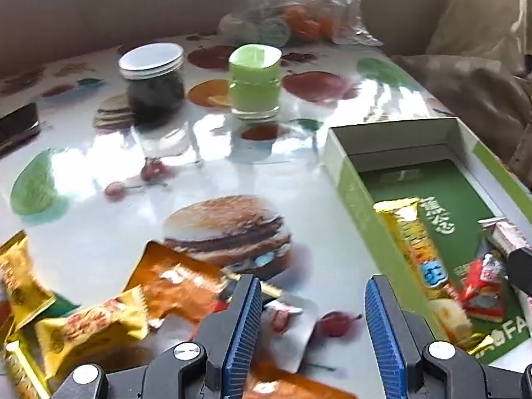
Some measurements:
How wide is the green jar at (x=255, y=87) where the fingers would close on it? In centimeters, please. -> Approximately 4.9 centimeters
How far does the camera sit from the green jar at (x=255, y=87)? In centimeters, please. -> Approximately 31.9 centimeters
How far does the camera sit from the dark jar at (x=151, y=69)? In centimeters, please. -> Approximately 29.8 centimeters
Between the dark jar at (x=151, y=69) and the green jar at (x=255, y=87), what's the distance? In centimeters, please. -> Approximately 10.7 centimeters
